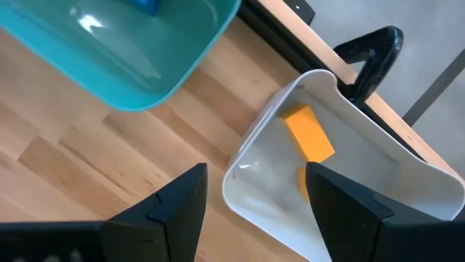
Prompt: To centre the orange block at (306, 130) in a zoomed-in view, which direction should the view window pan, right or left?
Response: right

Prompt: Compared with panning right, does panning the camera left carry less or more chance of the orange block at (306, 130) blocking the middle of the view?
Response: less

